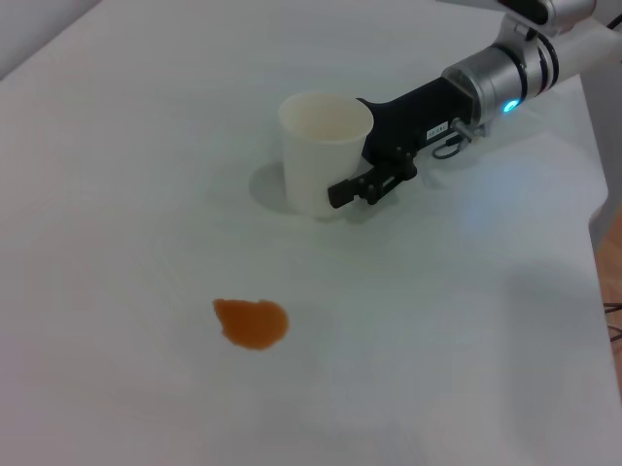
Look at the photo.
which is bigger, the cup or the stain, in real life?
(A) the cup
(B) the stain
Answer: A
Direction in the image for moving the cup to the stain? Select up or down.
(A) up
(B) down
Answer: B
